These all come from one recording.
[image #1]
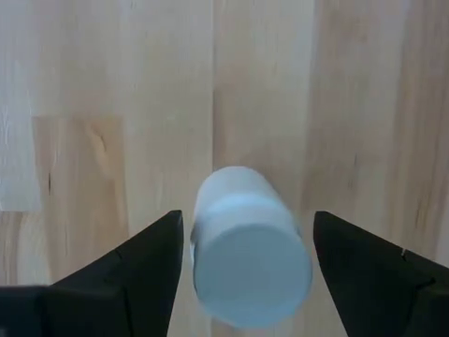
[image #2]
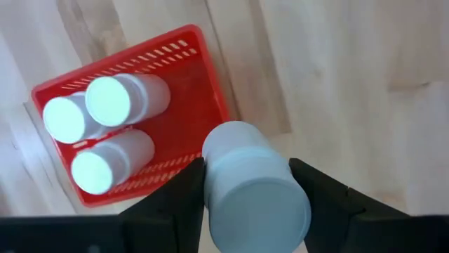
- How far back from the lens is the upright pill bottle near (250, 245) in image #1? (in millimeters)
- 89mm
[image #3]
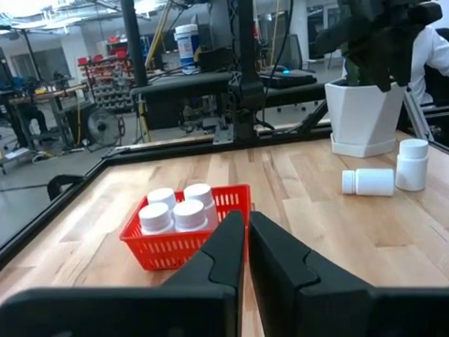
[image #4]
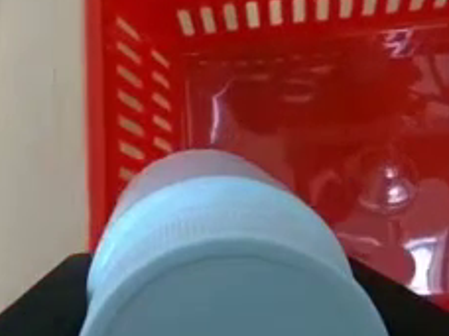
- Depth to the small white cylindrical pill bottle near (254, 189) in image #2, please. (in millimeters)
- 76mm
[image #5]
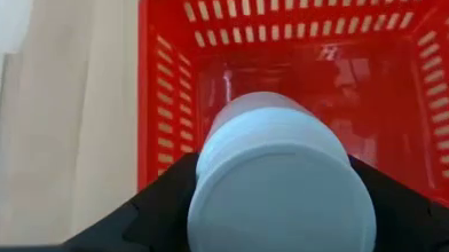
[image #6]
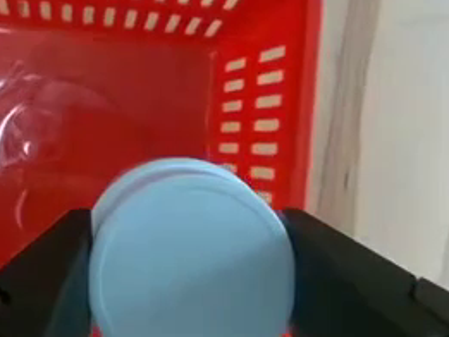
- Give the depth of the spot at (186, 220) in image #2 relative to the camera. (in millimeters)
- 71mm
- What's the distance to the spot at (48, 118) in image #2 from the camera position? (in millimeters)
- 168mm
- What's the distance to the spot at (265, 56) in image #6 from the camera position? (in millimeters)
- 171mm
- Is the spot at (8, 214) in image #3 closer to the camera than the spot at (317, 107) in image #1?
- No
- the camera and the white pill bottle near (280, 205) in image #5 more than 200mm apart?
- No
